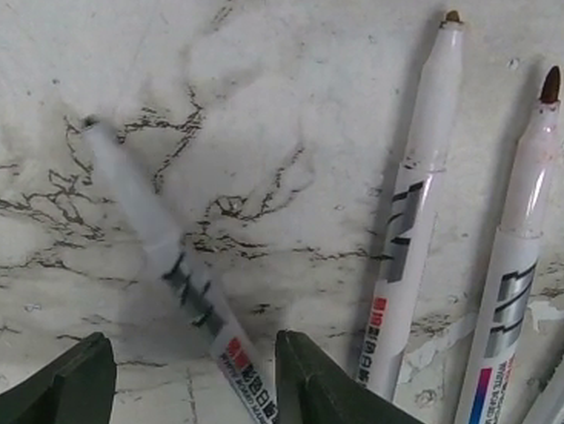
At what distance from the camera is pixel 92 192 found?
0.138 m

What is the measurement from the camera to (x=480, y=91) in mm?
135

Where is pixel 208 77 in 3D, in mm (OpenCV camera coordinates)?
(-16, -28, 130)

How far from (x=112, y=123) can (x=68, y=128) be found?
0.010 meters

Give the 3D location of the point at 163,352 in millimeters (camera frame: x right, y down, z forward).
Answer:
(-32, 38, 156)

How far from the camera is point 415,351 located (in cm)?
16.1

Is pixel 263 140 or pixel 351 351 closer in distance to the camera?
pixel 263 140

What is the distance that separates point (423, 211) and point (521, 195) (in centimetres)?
2.1

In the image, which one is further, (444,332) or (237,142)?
(444,332)

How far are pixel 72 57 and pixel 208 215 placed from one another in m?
0.045

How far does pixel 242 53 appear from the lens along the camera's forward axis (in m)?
0.128

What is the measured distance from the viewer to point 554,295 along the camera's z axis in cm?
15.6

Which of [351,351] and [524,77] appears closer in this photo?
[524,77]

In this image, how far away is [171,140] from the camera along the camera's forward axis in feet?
0.441

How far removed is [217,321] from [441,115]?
73 mm

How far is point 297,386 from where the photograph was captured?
0.112 metres

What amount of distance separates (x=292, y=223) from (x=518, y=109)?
0.054 meters

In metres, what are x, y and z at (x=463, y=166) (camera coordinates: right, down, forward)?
(0.040, -0.010, 0.141)

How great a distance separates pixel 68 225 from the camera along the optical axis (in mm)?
140

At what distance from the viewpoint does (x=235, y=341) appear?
0.156 metres

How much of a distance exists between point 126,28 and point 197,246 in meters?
0.051
